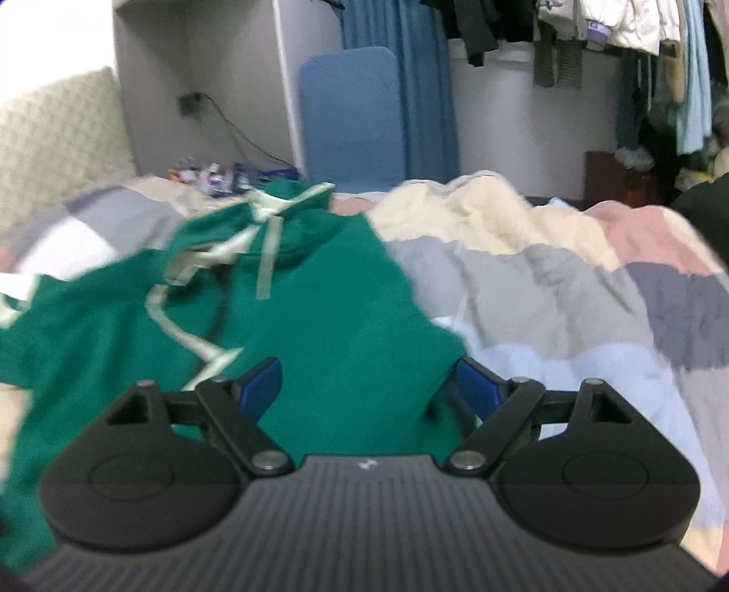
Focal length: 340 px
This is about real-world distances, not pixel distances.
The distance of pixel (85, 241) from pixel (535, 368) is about 756 mm.
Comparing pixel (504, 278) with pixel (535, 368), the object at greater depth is pixel (504, 278).
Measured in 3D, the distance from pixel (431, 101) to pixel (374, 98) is 763 mm.
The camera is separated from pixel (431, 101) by 1745 mm.
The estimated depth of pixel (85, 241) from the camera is 491 mm.
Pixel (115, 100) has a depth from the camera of 818 mm.
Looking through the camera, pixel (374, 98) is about 1162 mm away.
